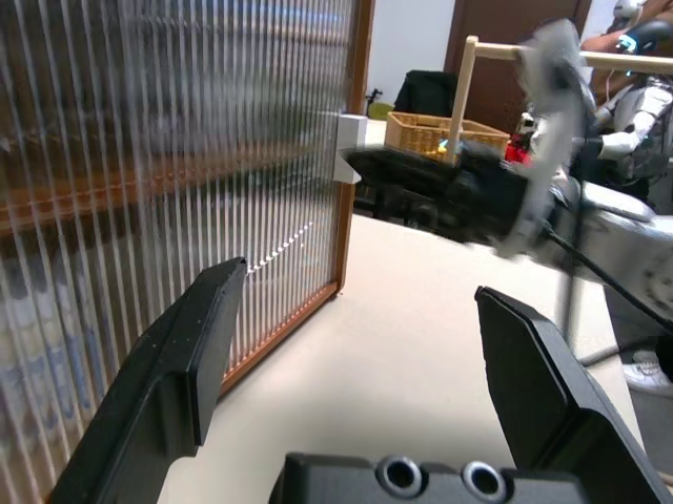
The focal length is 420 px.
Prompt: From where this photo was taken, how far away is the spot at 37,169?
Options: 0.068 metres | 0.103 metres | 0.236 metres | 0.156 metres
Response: 0.156 metres

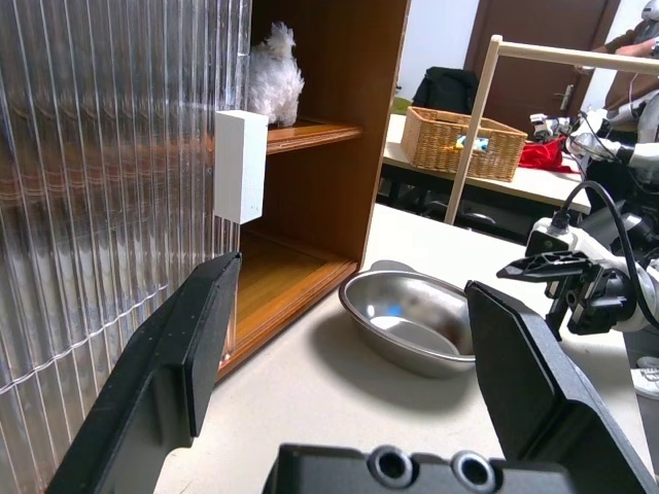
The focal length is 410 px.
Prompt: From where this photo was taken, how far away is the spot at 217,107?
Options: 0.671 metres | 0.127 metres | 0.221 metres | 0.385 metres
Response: 0.221 metres

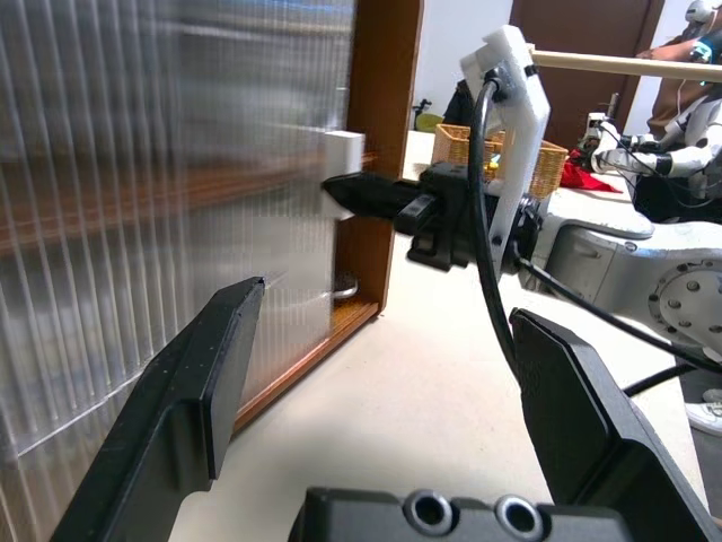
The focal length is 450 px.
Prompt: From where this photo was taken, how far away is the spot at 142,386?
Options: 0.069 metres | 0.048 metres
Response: 0.069 metres

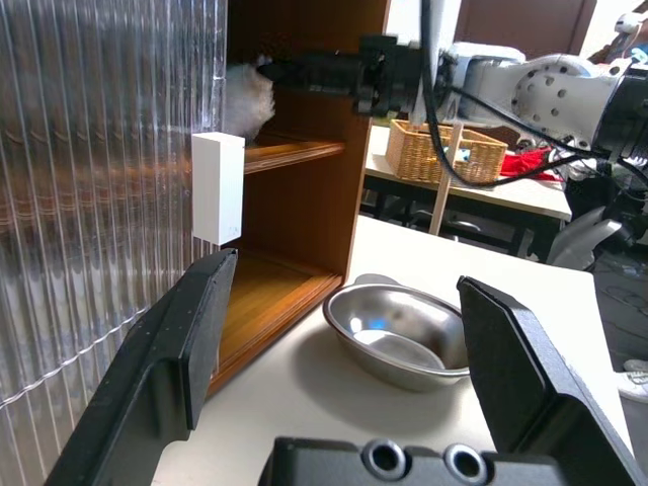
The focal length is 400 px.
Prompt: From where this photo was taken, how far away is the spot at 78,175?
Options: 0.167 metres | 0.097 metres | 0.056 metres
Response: 0.167 metres

